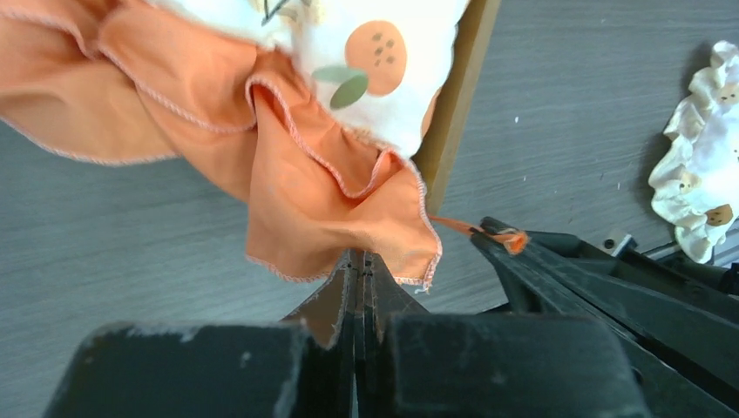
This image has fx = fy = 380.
<question>Can you tell me which is farther away, the spot at pixel (602,69) or the spot at pixel (111,264)?</question>
<answer>the spot at pixel (602,69)</answer>
<question>Please tell me the depth of the spot at pixel (283,121) as seen from the camera. No need to be exact.</question>
<answer>17 centimetres</answer>
<question>Depth of the spot at pixel (236,266) from the viewer? No need to be exact.</question>
<answer>28 centimetres</answer>
<question>How big is the depth gap between the spot at pixel (578,95) and the spot at pixel (214,305)? No need to be exact.</question>
<answer>14 centimetres</answer>
